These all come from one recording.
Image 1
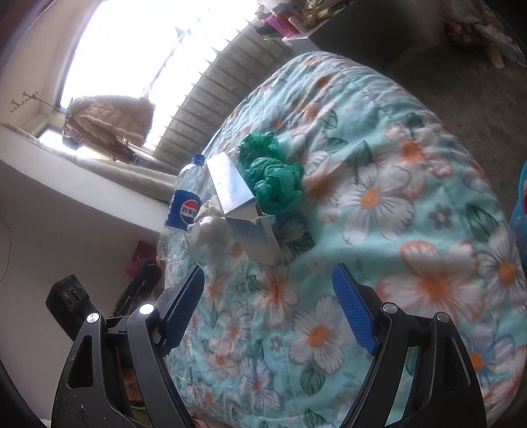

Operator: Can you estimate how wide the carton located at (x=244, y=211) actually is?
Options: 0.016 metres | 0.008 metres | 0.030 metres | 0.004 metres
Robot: 0.030 metres
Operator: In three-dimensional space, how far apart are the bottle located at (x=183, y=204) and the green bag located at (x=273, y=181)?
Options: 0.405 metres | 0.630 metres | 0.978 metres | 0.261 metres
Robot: 0.261 metres
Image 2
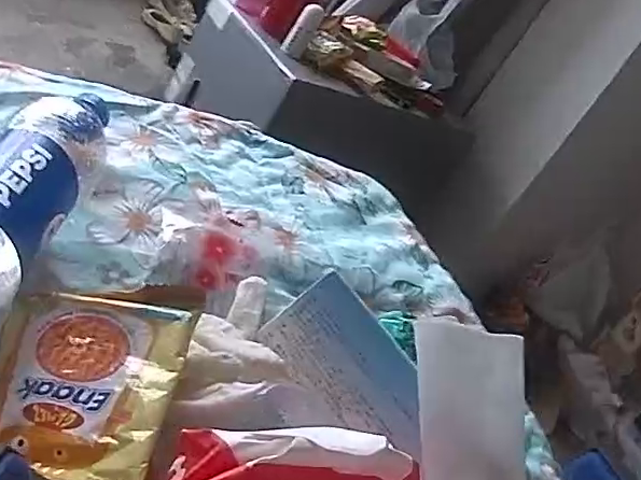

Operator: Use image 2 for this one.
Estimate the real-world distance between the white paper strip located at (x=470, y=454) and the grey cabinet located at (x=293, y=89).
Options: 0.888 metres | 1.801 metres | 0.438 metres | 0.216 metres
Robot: 0.888 metres
